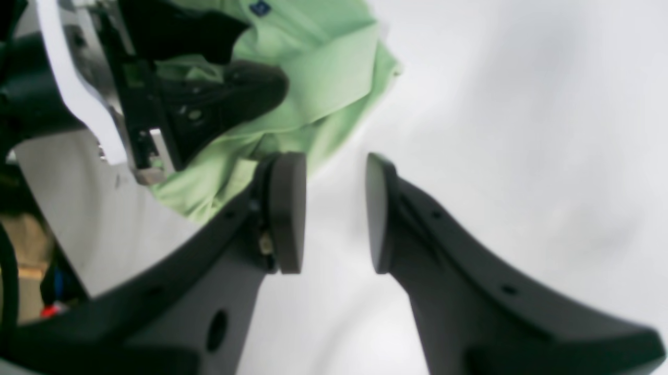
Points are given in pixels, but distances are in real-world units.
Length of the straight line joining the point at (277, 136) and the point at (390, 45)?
About 114mm, straight-line.

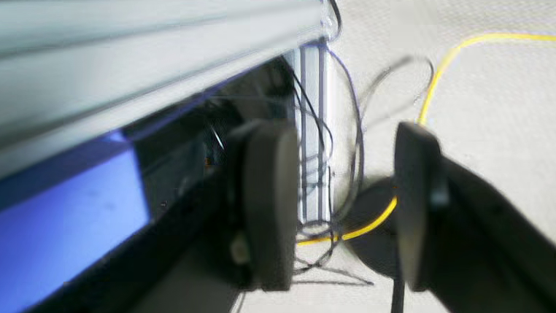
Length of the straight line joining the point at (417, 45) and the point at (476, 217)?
About 611mm, straight-line.

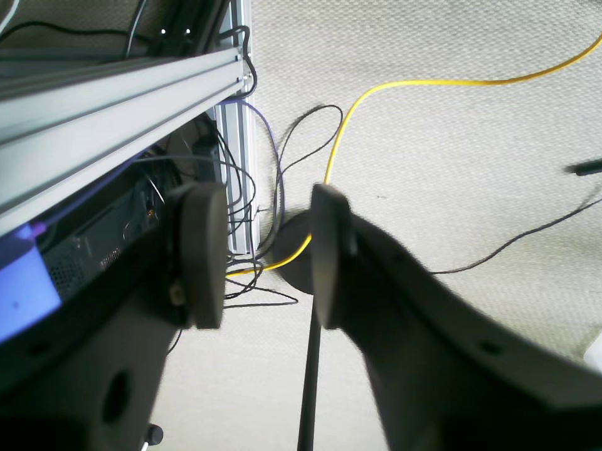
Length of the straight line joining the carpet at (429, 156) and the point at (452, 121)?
About 70mm, straight-line.

